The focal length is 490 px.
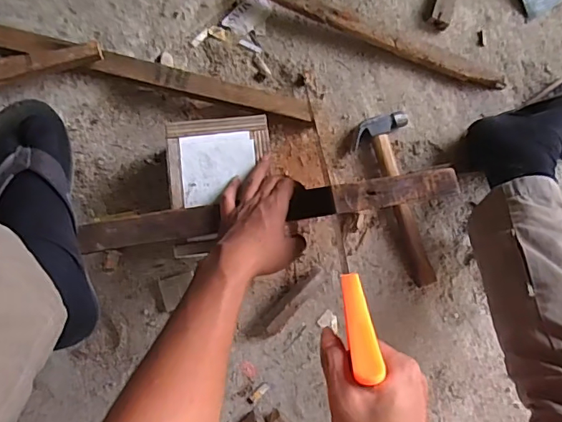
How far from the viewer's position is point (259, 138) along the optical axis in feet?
1.90

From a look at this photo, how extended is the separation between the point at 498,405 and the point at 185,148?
1.847 ft

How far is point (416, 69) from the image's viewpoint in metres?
0.72

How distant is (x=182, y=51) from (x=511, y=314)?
53.7 centimetres

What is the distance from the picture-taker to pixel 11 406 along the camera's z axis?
290mm

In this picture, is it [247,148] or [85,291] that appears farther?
[247,148]

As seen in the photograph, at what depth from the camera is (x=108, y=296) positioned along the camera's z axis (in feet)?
2.08

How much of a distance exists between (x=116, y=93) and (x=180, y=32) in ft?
0.40

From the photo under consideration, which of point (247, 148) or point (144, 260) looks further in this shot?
point (144, 260)

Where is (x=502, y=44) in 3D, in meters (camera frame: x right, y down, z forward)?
(0.343, -0.257, 0.751)

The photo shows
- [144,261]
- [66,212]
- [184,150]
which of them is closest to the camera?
[66,212]

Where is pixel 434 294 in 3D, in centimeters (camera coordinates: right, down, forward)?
(22.1, 12.1, 70.0)

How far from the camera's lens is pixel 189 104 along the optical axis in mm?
682

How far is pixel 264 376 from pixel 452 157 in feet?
1.37

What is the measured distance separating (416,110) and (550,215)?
0.793ft

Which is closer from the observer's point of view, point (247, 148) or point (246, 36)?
point (247, 148)

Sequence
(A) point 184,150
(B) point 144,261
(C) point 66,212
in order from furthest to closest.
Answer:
(B) point 144,261, (A) point 184,150, (C) point 66,212

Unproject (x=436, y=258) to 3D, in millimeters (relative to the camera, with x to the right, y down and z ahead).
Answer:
(228, 69, 710)

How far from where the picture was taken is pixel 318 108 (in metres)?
0.70

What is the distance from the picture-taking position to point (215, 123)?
57.5cm

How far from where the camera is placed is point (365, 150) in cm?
69.8

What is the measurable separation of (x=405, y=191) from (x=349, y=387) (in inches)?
10.66

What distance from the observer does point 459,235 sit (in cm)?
72.2
